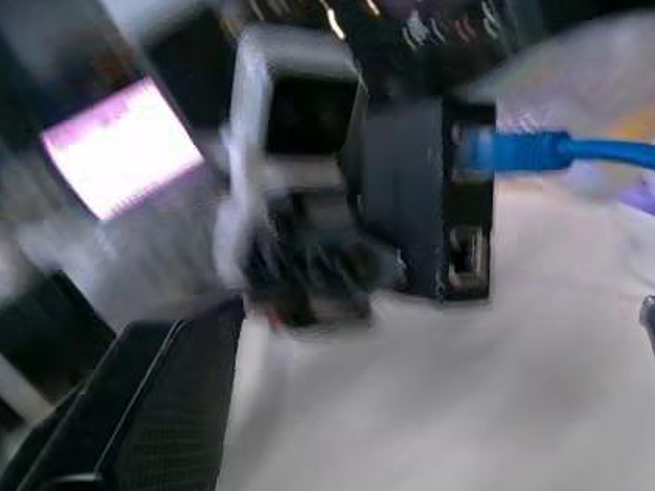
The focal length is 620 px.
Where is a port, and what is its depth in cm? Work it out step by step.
Position in the image: (467, 240)
Edges: (469, 226), (469, 289)
Apparent size = 289 − 226 = 63 px
Physical size ≈ 1.9 cm
Distance = focal length × physical size ÷ apparent size = 620 × 1.9 ÷ 63 = 18.7 cm
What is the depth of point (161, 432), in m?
0.069
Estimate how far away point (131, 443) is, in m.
0.063
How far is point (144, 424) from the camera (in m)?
0.065
